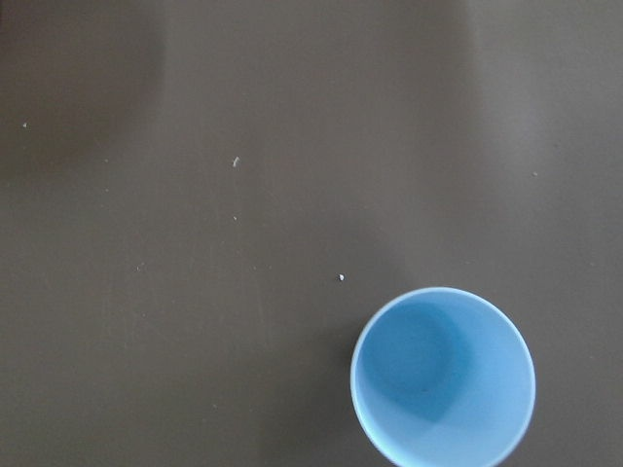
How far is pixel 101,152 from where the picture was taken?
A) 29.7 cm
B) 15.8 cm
A
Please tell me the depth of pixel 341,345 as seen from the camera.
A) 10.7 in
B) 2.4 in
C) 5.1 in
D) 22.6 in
A
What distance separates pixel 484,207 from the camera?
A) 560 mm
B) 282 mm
B
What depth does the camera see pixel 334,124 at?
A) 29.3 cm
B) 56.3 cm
A
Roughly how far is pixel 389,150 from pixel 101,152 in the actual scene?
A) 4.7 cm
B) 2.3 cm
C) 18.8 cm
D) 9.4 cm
C
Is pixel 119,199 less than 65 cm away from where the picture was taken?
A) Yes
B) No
A
